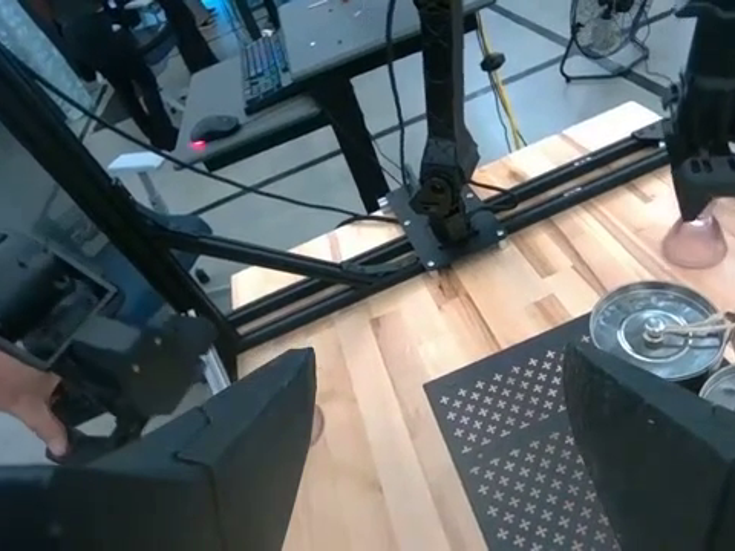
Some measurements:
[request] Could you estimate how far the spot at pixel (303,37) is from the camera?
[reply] Approximately 124 cm.
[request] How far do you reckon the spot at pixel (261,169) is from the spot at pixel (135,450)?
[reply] Approximately 302 cm.
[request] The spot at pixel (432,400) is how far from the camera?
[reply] Approximately 41 cm.
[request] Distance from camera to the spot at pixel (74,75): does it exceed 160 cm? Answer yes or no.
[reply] Yes.
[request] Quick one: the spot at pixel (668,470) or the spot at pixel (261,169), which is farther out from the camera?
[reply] The spot at pixel (261,169).
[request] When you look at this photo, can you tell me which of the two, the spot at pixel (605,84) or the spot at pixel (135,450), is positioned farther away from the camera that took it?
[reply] The spot at pixel (605,84).
